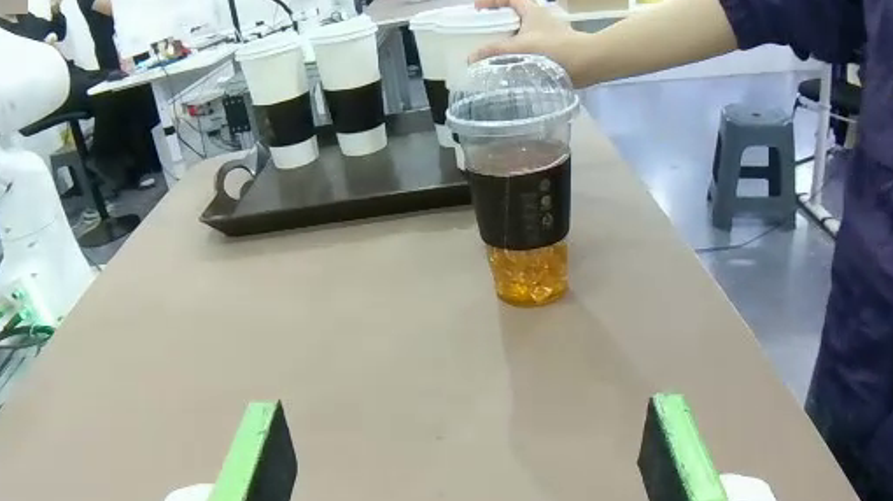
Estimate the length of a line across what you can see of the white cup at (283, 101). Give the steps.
Physical size ≈ 7.4 cm
Opposite edges: (254, 111), (309, 93)
Apparent size = √((309 − 254)² + (111 − 93)²) = 58 px
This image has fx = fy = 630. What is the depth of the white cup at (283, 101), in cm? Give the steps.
Depth = focal length × physical size ÷ apparent size = 630 × 7.4 ÷ 58 = 80.4 cm
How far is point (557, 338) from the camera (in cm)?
43.3
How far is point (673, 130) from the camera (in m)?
3.312
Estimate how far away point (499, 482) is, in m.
0.324
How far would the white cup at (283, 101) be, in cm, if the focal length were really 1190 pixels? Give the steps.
Depth = focal length × physical size ÷ apparent size = 1190 × 7.4 ÷ 58 = 151.8 cm
